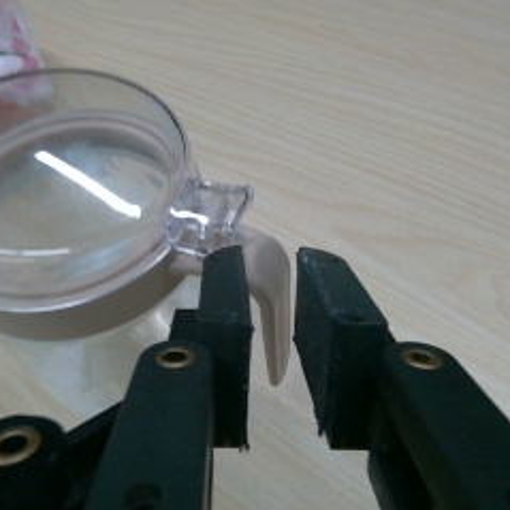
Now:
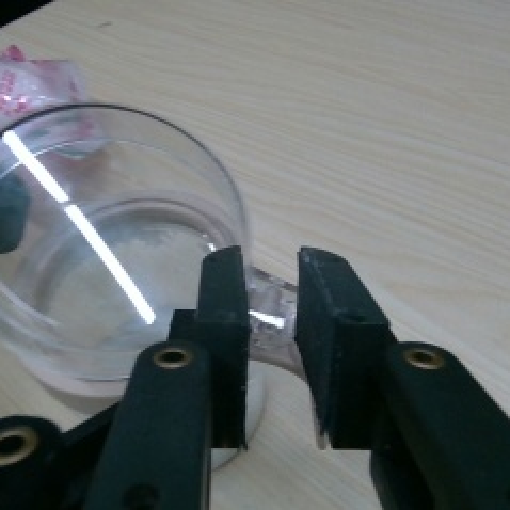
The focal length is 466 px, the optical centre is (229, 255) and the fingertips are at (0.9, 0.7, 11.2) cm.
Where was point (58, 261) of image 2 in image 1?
out of view
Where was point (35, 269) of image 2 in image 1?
out of view
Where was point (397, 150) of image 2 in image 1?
[354, 105]
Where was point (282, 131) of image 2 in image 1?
[239, 85]
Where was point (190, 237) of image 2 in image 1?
[138, 166]
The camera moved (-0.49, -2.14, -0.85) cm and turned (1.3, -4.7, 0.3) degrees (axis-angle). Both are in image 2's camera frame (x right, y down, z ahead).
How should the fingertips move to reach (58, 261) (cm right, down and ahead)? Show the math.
Match in image 1: out of view, so can't triangulate
Estimated depth ≈ 12.3 cm
Right of the camera = (x − centre x) × depth / focal length = (58 − 229) × 12.3 / 466 = -4.5 cm
Down from the camera = (y − centre y) × depth / focal length = (261 − 255) × 12.3 / 466 = 0.2 cm
From the fingertips = (right, down, depth) − fingertips = (-4.5, 0.2, 12.3) − (0.9, 0.7, 11.2) = (-5.4, -0.5, 1.1) cm
Between the fingers? no
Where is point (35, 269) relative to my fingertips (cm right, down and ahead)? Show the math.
Match in image 1: out of view, so can't triangulate
Estimated depth ≈ 12.2 cm
Right of the camera = (x − centre x) × depth / focal length = (35 − 229) × 12.2 / 466 = -5.1 cm
Down from the camera = (y − centre y) × depth / focal length = (269 − 255) × 12.2 / 466 = 0.4 cm
From the fingertips = (right, down, depth) − fingertips = (-5.1, 0.4, 12.2) − (0.9, 0.7, 11.2) = (-6.0, -0.3, 1.0) cm
Between the fingers? no
